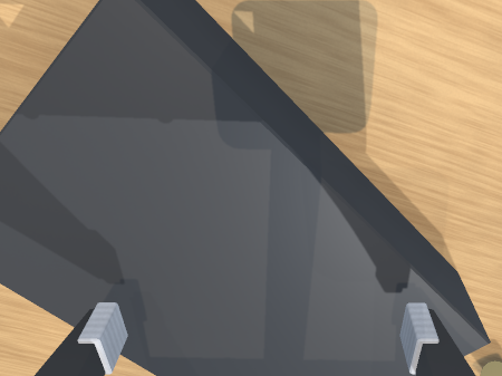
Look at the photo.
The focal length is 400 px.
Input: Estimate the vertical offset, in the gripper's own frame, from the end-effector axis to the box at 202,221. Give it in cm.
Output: up 3
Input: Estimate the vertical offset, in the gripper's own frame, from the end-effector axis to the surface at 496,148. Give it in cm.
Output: up 3
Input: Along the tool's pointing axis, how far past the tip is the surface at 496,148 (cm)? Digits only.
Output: 5
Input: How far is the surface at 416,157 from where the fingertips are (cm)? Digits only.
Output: 9
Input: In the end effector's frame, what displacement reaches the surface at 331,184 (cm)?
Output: right 2, up 4 and forward 2
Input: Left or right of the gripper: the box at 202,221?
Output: left
